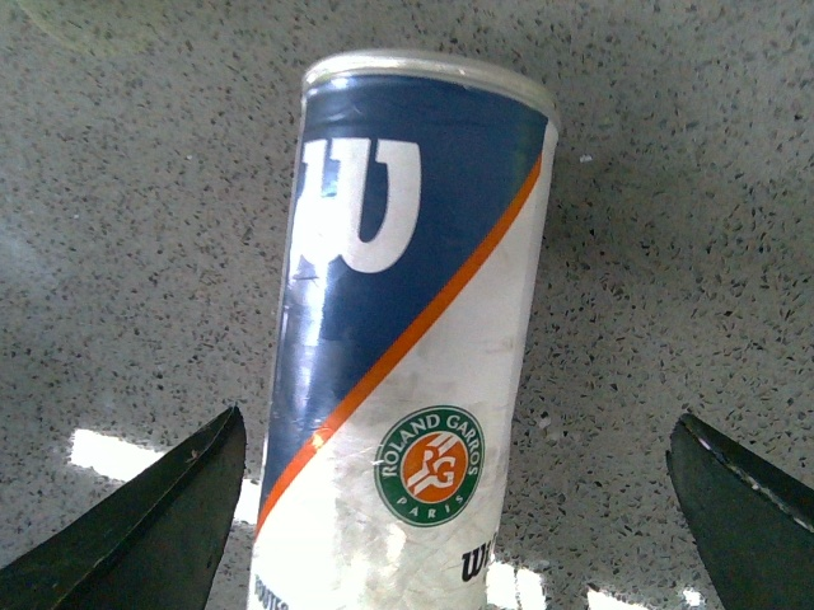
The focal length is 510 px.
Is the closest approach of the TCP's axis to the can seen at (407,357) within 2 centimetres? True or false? true
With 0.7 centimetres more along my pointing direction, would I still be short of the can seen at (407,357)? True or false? true
